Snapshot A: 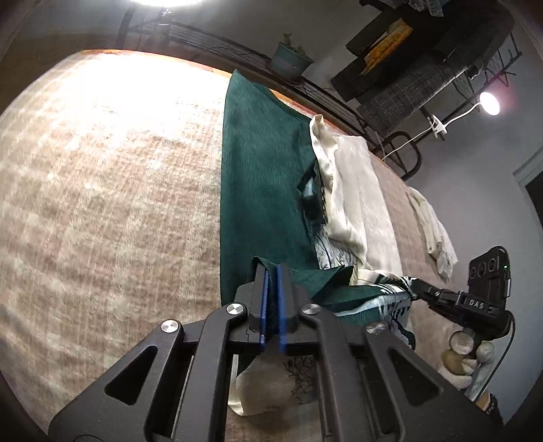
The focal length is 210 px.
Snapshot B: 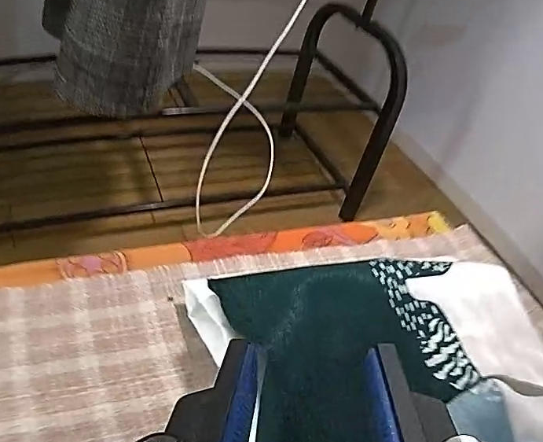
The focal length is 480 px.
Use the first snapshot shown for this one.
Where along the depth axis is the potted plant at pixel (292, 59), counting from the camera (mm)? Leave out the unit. 579
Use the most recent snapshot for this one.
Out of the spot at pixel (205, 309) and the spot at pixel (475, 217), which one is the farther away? spot at pixel (475, 217)
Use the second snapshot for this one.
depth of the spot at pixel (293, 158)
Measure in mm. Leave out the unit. 1115
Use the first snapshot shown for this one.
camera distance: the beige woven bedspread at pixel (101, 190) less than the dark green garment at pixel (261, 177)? yes
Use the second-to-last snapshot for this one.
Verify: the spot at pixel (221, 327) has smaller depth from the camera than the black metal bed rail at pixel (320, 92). yes
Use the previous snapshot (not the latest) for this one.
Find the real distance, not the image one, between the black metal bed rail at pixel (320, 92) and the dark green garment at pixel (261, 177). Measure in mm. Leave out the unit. 853
